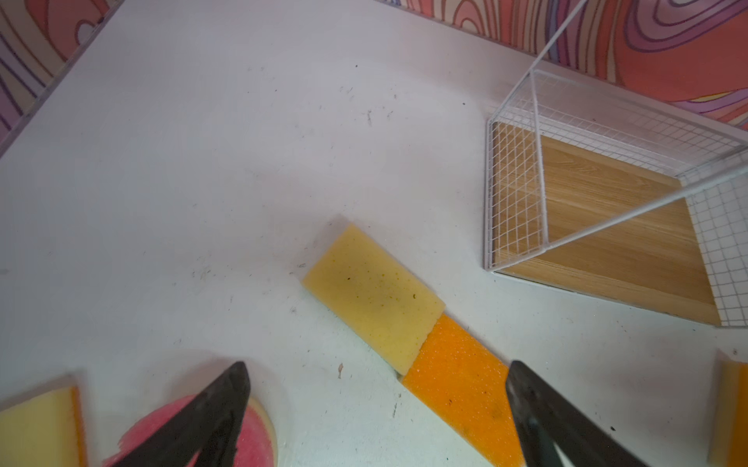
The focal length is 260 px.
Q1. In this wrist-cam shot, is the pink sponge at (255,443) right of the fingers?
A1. No.

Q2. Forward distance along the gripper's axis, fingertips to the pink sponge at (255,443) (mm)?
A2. About 30 millimeters.

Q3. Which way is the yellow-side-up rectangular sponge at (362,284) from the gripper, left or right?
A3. Left.

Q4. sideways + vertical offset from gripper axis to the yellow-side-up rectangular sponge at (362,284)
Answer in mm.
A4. Left: 12 millimeters, then down: 58 millimeters.

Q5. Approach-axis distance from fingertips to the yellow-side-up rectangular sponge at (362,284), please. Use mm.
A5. About 124 millimeters.

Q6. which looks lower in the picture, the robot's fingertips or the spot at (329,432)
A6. The spot at (329,432).

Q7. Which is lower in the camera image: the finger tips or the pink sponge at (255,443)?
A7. The pink sponge at (255,443).

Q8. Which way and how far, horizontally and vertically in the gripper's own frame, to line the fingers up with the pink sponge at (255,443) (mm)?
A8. Left: 78 millimeters, then down: 104 millimeters.

